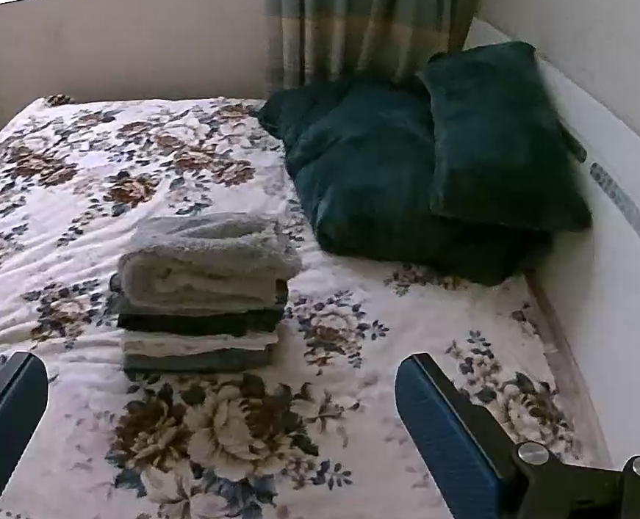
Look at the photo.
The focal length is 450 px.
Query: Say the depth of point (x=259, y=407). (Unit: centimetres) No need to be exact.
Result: 80
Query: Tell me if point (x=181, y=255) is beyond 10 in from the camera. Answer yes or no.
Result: Yes.
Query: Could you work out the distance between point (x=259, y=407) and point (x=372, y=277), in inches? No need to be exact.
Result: 17
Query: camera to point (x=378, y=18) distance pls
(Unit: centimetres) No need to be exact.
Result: 167
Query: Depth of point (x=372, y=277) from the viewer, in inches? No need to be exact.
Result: 43
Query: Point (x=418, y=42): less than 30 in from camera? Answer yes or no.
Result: No.
